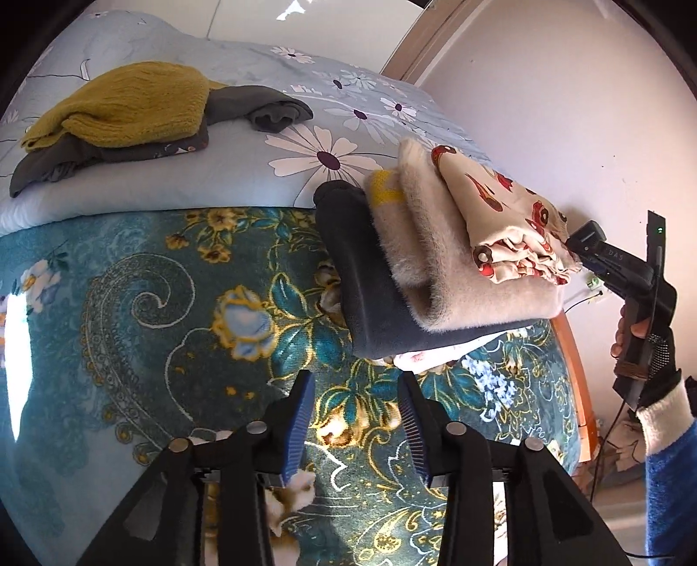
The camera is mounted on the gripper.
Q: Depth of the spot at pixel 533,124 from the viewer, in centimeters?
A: 133.0 centimeters
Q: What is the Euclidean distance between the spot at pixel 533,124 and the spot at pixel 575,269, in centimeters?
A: 199.5 centimeters
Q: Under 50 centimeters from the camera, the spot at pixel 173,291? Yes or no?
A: yes
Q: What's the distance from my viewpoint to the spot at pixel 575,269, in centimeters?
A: 28.3 centimeters
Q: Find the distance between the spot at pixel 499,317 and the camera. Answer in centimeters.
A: 24.7 centimeters
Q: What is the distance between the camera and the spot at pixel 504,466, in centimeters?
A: 6.5 centimeters
